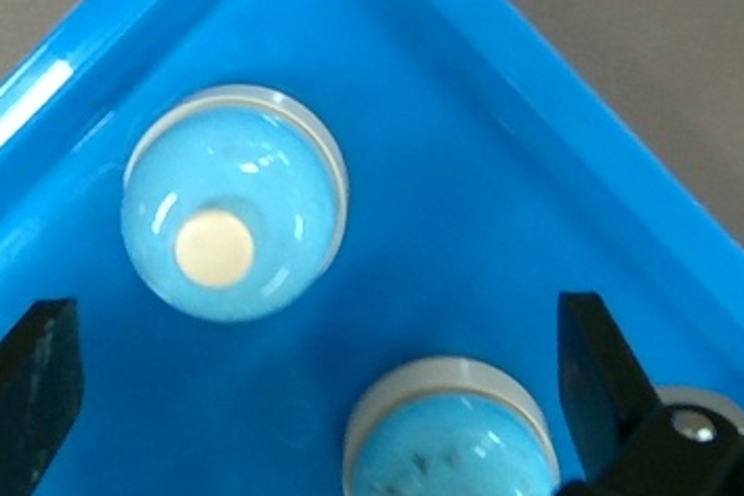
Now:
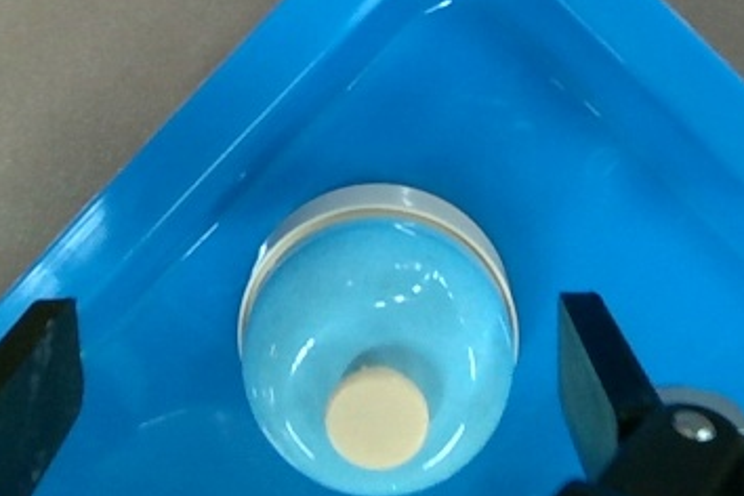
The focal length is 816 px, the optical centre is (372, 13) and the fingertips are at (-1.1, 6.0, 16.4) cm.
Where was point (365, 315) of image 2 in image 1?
[216, 174]
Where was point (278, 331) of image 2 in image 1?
[149, 186]
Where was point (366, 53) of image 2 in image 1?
out of view
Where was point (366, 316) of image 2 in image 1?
[217, 175]
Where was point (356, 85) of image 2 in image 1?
[227, 4]
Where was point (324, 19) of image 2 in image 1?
out of view
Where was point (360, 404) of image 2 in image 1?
[202, 236]
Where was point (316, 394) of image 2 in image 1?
[171, 229]
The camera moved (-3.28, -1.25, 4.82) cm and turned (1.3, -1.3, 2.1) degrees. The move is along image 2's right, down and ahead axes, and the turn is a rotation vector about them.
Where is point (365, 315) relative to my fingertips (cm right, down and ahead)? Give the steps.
Match in image 1: (216, 174)
Lens distortion: small
With the camera's turn undone = (216, 174) rotated by (-1.3, 1.3, -2.1) degrees = (241, 198)
Disparity in x = 241 - 365 = -124 px
Pixels from centre = 241 - 372 = -131 px
Depth = (focal length * move right - pixels from centre * move ahead) / disparity = (816 * (-3.28) - (-131) * 4.82) / (-124) = (-2676.48 - (-631.42)) / (-124) = -2045.06 / (-124) = 16.5 cm
Right of the camera = (x - centre x) * depth / focal length = (365 - 372) * 16.5 / 816 = -0.1 cm
Down from the camera = (y - centre y) * depth / focal length = (315 - 13) * 16.5 / 816 = 6.1 cm
From the fingertips = (right, down, depth) - fingertips = (-0.1, 6.1, 16.5) - (-1.1, 6.0, 16.4) = (1.0, 0.1, 0.1) cm
Would the fingertips close on that exact spot? yes
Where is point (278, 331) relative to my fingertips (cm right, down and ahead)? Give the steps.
Match in image 1: (149, 186)
Lens distortion: small
With the camera's turn undone = (149, 186) rotated by (-1.3, 1.3, -2.1) degrees = (174, 212)
Disparity in y = 212 - 331 = -119 px
Pixels from centre = 212 - 13 = 199 px
Depth = (focal length * move down - pixels from centre * move ahead) / disparity = (816 * (-1.25) - 199 * 4.82) / (-119) = (-1020 - 959.18) / (-119) = -1979.18 / (-119) = 16.6 cm
Right of the camera = (x - centre x) * depth / focal length = (278 - 372) * 16.6 / 816 = -1.9 cm
Down from the camera = (y - centre y) * depth / focal length = (331 - 13) * 16.6 / 816 = 6.5 cm
From the fingertips = (right, down, depth) - fingertips = (-1.9, 6.5, 16.6) - (-1.1, 6.0, 16.4) = (-0.8, 0.5, 0.2) cm
Would the fingertips close on that exact spot? yes
